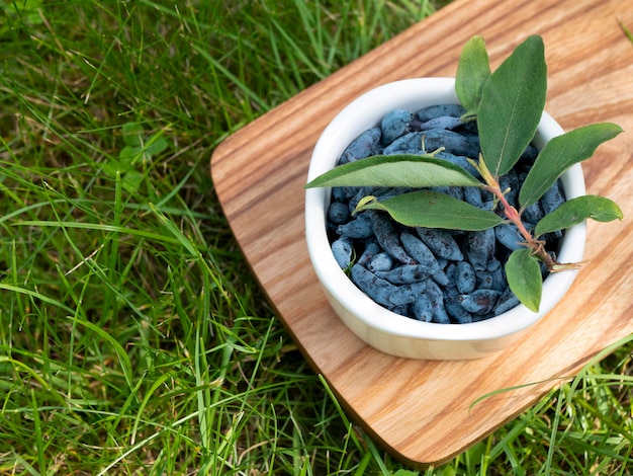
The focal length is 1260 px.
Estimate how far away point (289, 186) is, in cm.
56.4
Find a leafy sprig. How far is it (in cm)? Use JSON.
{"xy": [501, 151], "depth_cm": 47.3}
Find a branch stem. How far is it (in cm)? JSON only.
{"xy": [521, 227], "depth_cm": 46.4}
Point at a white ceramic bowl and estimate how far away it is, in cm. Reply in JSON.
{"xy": [380, 317], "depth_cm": 47.5}
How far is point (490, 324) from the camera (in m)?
0.473
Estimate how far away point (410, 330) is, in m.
0.473
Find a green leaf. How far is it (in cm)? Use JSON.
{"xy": [396, 172], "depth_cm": 45.0}
